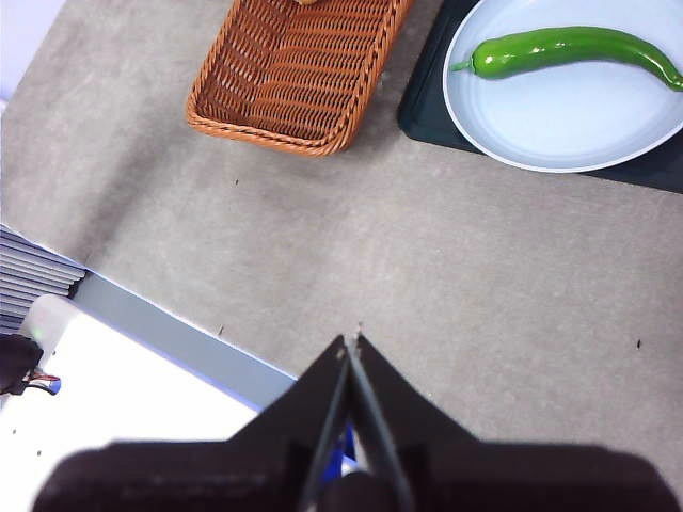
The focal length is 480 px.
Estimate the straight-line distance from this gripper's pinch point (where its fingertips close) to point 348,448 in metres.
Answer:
0.021

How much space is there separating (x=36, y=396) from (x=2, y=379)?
4.8 cm

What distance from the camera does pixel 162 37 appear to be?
633 millimetres

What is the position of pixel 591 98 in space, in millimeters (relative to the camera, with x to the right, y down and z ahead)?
(192, -124, 385)

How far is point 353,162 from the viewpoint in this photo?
46.3 cm

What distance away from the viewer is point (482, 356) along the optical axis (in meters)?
0.366

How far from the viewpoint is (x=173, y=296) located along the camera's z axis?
50.0 centimetres

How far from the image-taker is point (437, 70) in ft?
1.484

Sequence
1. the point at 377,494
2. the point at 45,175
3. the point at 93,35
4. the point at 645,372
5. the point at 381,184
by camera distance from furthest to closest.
the point at 93,35 → the point at 45,175 → the point at 381,184 → the point at 645,372 → the point at 377,494

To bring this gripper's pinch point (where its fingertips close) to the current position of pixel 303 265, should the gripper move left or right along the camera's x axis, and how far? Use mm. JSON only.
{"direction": "left", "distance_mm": 45}

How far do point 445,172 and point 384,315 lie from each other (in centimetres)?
13.7

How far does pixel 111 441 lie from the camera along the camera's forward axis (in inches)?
18.98

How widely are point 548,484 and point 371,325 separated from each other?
356mm

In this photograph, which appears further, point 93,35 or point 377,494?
point 93,35

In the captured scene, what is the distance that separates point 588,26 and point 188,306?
444mm

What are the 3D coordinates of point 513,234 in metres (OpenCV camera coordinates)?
(0.130, -0.016, 0.384)

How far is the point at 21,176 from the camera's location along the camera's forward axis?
0.668m

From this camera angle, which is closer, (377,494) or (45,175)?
(377,494)

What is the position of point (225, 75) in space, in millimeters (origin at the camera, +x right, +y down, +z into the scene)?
(-128, -186, 499)

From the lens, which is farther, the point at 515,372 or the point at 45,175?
the point at 45,175

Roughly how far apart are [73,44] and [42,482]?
59.6 centimetres

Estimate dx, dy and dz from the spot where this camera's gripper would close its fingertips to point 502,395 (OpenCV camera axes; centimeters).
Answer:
(11.0, 7.3, 23.0)

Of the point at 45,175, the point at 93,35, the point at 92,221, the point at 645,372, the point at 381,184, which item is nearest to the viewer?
the point at 645,372

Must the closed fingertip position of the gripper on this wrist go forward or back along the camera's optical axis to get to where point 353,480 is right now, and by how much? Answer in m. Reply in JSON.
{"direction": "back", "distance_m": 0.055}

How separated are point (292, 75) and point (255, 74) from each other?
45 mm

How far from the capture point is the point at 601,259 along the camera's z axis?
1.163ft

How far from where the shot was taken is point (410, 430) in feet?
0.270
